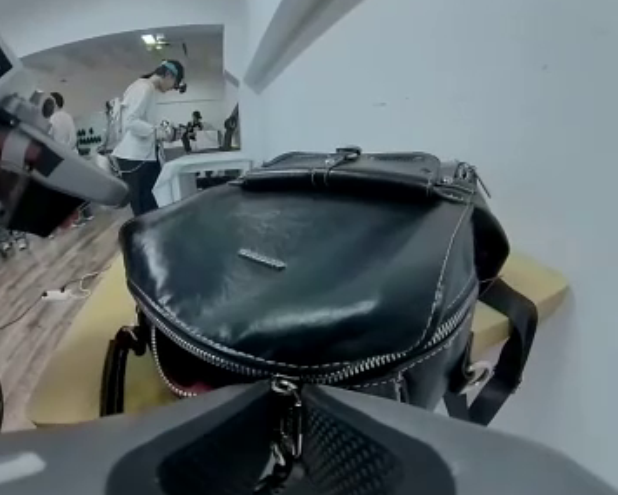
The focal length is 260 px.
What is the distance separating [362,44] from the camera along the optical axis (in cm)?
65.9

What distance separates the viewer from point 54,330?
1125 millimetres

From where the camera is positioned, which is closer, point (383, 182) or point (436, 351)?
point (436, 351)

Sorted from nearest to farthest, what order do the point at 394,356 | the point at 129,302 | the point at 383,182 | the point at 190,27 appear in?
the point at 394,356
the point at 383,182
the point at 129,302
the point at 190,27

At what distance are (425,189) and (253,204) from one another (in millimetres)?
138

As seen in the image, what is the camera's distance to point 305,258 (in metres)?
0.15

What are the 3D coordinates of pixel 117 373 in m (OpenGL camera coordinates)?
(-0.122, -0.081, -0.133)

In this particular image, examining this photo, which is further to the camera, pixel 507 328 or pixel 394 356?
pixel 507 328

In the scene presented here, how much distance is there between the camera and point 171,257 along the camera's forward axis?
0.16m

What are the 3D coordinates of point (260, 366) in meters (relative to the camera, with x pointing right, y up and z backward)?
(-0.022, -0.055, -0.113)

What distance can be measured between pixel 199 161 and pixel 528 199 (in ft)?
5.87

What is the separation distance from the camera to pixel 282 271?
0.476 ft

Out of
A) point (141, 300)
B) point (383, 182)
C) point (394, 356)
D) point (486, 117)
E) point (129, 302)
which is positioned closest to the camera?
point (394, 356)

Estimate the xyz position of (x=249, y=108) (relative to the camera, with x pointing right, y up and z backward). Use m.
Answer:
(-0.559, 1.359, -2.383)

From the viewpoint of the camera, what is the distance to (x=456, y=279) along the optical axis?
5.02 inches

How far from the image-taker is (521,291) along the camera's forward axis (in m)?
0.27

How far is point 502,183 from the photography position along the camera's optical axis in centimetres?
37.8

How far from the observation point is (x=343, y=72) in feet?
2.60

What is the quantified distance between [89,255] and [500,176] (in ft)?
8.93

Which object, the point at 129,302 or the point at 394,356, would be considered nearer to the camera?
the point at 394,356

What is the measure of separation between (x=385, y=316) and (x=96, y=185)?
22.1cm

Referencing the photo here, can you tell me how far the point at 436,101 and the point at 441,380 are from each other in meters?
0.53

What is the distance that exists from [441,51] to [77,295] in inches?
83.91
